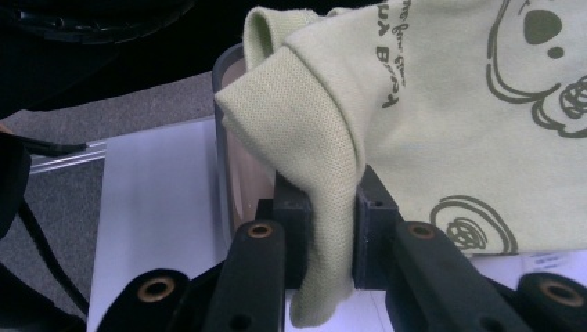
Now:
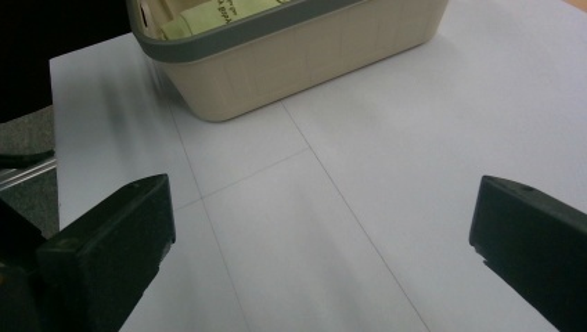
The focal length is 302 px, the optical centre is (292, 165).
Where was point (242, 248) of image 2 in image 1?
out of view
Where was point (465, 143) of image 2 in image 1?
out of view
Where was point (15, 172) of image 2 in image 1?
[45, 159]
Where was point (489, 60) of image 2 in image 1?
out of view
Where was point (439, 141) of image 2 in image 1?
out of view
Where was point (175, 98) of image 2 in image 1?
hidden
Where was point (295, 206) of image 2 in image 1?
out of view
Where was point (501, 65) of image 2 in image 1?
out of view
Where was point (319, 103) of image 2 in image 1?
hidden
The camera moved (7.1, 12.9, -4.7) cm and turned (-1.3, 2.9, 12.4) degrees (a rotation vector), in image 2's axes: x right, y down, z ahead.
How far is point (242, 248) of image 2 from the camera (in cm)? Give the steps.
Match in image 1: out of view, so can't triangulate
Estimated depth ≈ 20.3 cm
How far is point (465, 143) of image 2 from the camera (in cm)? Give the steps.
Match in image 1: out of view, so can't triangulate
Estimated depth ≈ 22.6 cm
